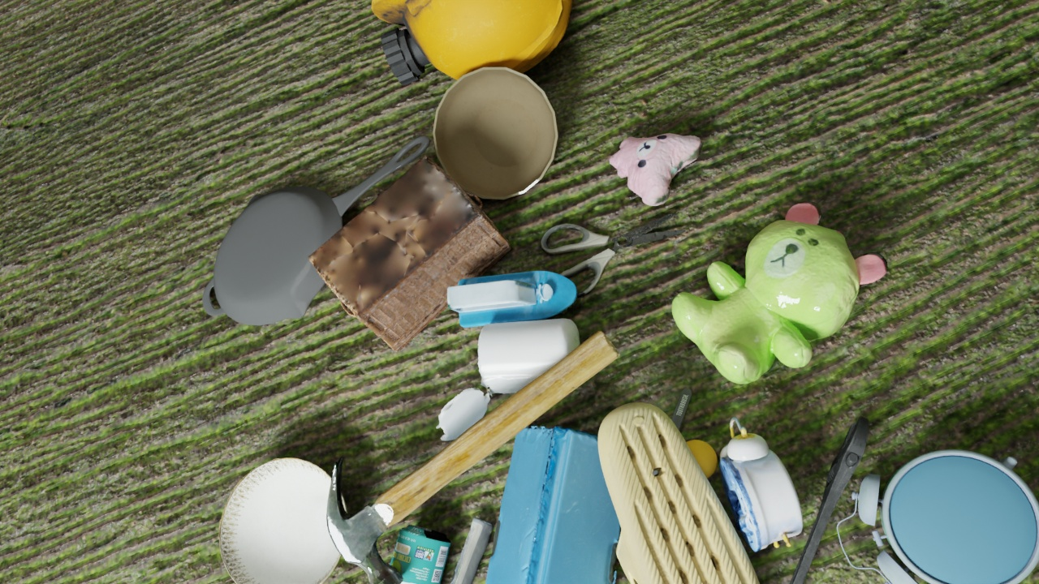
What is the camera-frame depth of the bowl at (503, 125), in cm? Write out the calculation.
Edge pixels: (495, 67), (495, 200)
Actual span across the line of sight ~ 15.9 cm
Span in pixels = 200 - 67 = 133 px
Focal length ~ 740 px
Depth = focal length * actual span / span in pixels = 740 * 15.9 / 133 = 88.5 cm
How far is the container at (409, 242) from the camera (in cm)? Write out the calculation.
Edge pixels: (345, 311), (471, 197)
Actual span across the line of sight ~ 19.4 cm
Span in pixels = sqrt((471 - 345)**2 + (311 - 197)**2) = 170 px
Depth = focal length * actual span / span in pixels = 740 * 19.4 / 170 = 84.4 cm
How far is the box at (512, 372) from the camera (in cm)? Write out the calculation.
Edge pixels: (437, 427), (575, 324)
Actual span across the line of sight ~ 18.2 cm
Span in pixels = sqrt((575 - 437)**2 + (427 - 324)**2) = 172 px
Depth = focal length * actual span / span in pixels = 740 * 18.2 / 172 = 78.3 cm
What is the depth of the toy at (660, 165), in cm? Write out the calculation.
Edge pixels: (694, 135), (643, 202)
Actual span across the line of sight ~ 9.7 cm
Span in pixels = sqrt((694 - 643)**2 + (202 - 135)**2) = 84 px
Depth = focal length * actual span / span in pixels = 740 * 9.7 / 84 = 85.5 cm
